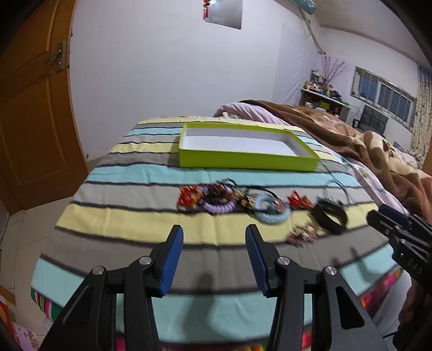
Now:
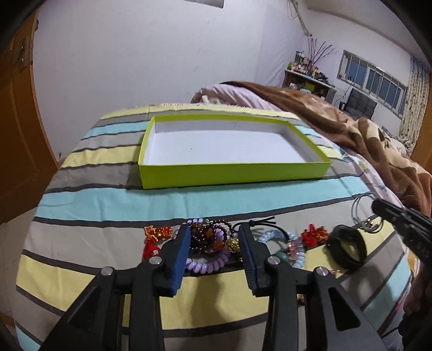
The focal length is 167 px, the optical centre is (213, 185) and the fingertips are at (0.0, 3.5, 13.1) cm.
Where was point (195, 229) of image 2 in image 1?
[212, 187]
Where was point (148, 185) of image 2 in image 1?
[183, 165]
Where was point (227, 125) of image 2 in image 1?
[242, 133]
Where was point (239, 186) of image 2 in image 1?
[248, 170]
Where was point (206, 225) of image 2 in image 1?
[219, 184]
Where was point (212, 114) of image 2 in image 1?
[231, 125]
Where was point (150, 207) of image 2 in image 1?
[184, 176]
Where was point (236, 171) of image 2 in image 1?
[244, 158]
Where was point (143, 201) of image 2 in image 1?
[179, 173]
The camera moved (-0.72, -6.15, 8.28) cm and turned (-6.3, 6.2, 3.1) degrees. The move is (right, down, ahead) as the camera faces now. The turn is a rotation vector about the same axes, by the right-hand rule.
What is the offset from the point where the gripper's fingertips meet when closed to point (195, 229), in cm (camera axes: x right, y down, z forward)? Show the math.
Match in image 1: (212, 187)
Lens distortion: small
With the camera's turn undone = (212, 187) rotated by (6.3, -6.2, -3.1) degrees = (193, 169)
Disparity in y = 169 - 229 = -60 px
Pixels from centre = 169 - 185 = -16 px
Depth = (focal length · move down - pixels from centre · move ahead) / disparity = (167 · (-6.15) - (-16) · 8.28) / (-60) = (-1027.05 - (-132.48)) / (-60) = -894.57 / (-60) = 14.9 cm
Right of the camera = (x - centre x) · depth / focal length = (195 - 213) · 14.9 / 167 = -1.6 cm
Down from the camera = (y - centre y) · depth / focal length = (229 - 185) · 14.9 / 167 = 3.9 cm
From the fingertips = (right, down, depth) - fingertips = (-1.6, 3.9, 14.9) - (0.0, 3.5, 13.1) = (-1.6, 0.4, 1.8) cm
Between the fingers? no
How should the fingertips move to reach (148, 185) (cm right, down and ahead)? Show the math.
Match in image 1: (183, 165)
Lens distortion: small
With the camera's turn undone = (183, 165) rotated by (6.3, -6.2, -3.1) degrees = (162, 147)
Disparity in y = 147 - 185 = -38 px
Pixels from centre = 147 - 185 = -38 px
Depth = (focal length · move down - pixels from centre · move ahead) / disparity = (167 · (-6.15) - (-38) · 8.28) / (-38) = (-1027.05 - (-314.64)) / (-38) = -712.41 / (-38) = 18.7 cm
Right of the camera ≈ -7.7 cm
Down from the camera ≈ 0.0 cm
From the fingertips = (right, down, depth) - fingertips = (-7.7, 0.0, 18.7) - (0.0, 3.5, 13.1) = (-7.7, -3.5, 5.6) cm
Between the fingers? no
